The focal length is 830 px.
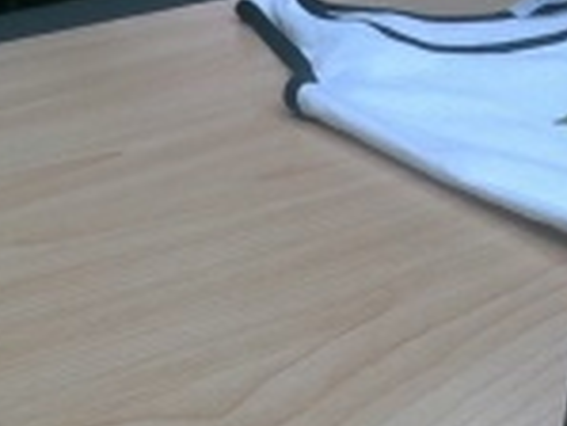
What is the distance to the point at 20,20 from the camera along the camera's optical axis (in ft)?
6.085

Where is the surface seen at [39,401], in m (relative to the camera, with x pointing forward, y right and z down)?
(0.198, -0.061, 0.047)

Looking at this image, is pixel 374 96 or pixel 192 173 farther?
pixel 374 96

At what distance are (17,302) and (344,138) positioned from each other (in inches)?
5.93

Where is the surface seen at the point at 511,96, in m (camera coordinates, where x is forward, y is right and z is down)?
(0.360, 0.094, -0.048)

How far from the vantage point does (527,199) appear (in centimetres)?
26.8

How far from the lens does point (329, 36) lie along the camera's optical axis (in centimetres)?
42.3

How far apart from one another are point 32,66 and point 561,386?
33.1 cm

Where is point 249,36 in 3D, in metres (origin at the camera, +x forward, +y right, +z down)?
(0.467, -0.020, -0.098)

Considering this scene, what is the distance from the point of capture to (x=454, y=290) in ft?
0.778

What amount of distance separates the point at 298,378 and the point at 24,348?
75 millimetres

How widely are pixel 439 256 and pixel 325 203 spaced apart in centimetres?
4.9

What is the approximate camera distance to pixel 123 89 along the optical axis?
0.397 m

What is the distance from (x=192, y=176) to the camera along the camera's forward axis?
309 millimetres

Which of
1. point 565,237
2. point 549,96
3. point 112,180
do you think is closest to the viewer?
point 565,237

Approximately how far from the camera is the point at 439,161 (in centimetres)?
29.6

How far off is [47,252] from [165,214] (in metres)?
0.043

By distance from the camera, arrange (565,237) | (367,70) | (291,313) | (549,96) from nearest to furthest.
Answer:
1. (291,313)
2. (565,237)
3. (549,96)
4. (367,70)

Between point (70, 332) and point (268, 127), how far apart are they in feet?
0.497

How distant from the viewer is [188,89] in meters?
0.393

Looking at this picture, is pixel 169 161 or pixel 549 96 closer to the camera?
pixel 169 161

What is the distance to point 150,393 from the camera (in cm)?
20.0

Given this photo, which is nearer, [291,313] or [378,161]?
[291,313]
